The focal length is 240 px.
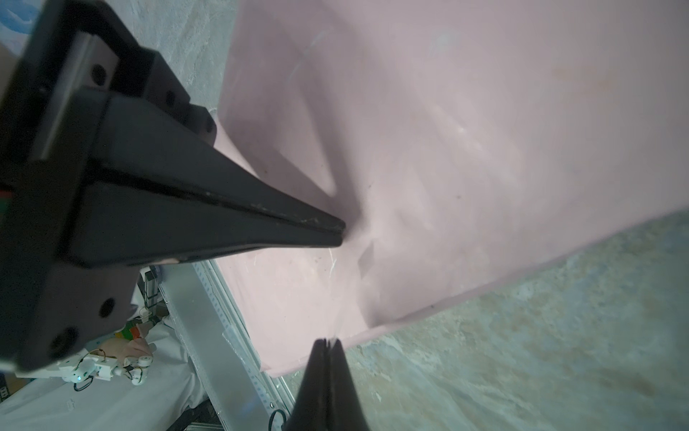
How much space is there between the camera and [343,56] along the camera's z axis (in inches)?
2.97

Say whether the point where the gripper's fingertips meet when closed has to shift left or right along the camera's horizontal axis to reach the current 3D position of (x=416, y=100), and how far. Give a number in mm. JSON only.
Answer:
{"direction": "right", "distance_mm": 23}

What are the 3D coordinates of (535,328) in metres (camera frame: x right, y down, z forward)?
(0.114, 0.058, 0.132)

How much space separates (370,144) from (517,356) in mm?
152

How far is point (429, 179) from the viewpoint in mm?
66

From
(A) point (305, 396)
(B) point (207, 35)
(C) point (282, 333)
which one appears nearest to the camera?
(A) point (305, 396)

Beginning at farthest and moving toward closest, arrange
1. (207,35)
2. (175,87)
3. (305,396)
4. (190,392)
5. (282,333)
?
1. (190,392)
2. (207,35)
3. (282,333)
4. (175,87)
5. (305,396)

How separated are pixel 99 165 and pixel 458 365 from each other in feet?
0.705

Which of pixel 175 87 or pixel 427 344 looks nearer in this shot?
pixel 175 87

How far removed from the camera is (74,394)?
0.734 metres

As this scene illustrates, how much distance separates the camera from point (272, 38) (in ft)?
0.306

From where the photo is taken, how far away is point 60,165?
0.202ft

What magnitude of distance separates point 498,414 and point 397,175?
180 mm

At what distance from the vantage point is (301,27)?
8.1cm

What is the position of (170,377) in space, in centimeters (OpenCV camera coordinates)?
(-56.1, 54.6, 87.0)

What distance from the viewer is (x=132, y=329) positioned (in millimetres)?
933

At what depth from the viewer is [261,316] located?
0.173 m

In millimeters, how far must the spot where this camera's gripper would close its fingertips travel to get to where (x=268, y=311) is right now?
81

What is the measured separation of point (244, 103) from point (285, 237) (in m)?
0.073

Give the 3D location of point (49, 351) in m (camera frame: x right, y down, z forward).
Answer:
(-0.073, 0.033, 0.063)

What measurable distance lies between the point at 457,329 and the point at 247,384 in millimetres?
452

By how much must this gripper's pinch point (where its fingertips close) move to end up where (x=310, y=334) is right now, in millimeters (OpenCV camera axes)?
(-8, 14, 45)

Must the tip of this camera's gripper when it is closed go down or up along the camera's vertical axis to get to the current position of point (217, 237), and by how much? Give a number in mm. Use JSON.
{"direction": "up", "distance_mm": 44}

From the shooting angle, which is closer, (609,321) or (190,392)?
(609,321)

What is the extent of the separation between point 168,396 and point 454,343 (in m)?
1.071

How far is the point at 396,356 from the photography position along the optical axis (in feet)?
0.666
